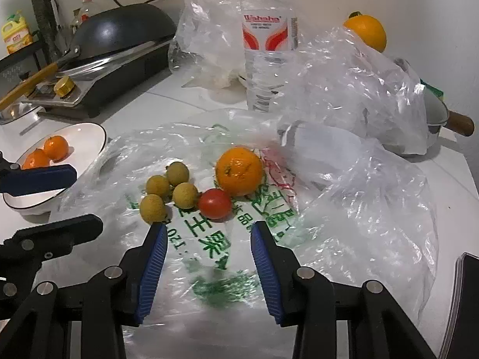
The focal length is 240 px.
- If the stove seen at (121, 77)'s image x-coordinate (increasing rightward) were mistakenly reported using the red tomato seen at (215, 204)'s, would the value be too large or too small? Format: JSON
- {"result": "too large"}
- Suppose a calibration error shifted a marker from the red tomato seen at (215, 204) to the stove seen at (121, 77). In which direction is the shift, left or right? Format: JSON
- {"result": "left"}
